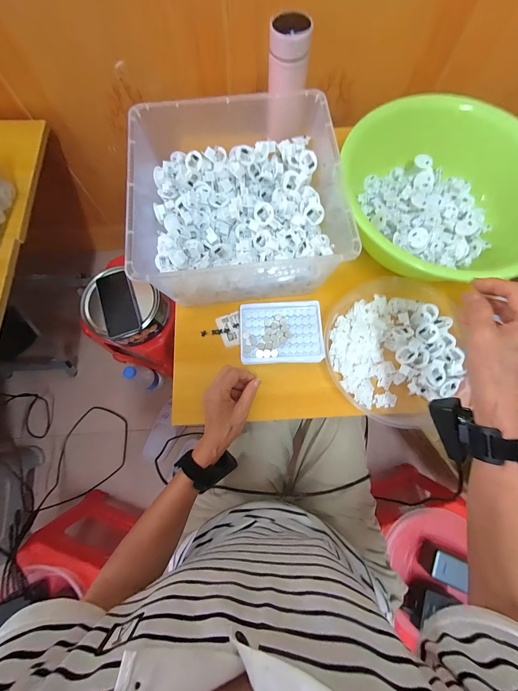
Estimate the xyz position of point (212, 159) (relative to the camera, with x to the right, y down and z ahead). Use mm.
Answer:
(-78, -315, 470)

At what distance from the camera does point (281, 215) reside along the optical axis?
1.517ft

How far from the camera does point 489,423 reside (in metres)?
0.277

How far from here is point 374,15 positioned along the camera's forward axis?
1.679 feet

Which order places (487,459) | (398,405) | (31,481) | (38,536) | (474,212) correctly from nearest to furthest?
(487,459) → (398,405) → (474,212) → (38,536) → (31,481)

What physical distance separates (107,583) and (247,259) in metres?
0.454

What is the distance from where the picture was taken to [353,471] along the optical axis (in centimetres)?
45.2

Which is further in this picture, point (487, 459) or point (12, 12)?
point (12, 12)

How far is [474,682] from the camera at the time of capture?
7.58 inches

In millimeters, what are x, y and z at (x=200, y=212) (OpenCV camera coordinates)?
(-100, -224, 471)

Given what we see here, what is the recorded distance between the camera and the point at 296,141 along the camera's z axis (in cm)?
47.5

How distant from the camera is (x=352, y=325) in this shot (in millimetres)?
466

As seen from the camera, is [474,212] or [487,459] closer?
[487,459]

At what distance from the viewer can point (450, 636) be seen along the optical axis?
0.747ft

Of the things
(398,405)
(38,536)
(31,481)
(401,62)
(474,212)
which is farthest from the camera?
(31,481)

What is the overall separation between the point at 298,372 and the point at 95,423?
0.775 metres

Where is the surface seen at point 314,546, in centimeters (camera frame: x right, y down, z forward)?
(6.2, 22.4, 31.1)

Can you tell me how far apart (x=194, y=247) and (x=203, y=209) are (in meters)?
0.080

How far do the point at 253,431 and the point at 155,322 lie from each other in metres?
0.386

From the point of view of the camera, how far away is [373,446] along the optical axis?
2.964ft

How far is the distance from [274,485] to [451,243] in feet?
1.745

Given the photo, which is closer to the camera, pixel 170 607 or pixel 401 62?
pixel 170 607

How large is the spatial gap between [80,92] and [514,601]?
1.216 metres
